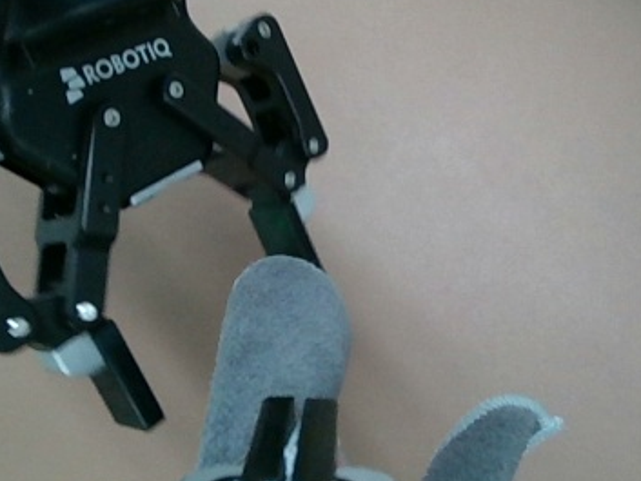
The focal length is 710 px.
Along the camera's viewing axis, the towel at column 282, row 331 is 0.177 m out.
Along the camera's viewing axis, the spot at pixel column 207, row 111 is 0.236 m out.
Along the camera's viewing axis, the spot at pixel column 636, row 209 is 0.546 m out.
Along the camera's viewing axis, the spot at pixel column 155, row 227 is 0.632 m out.
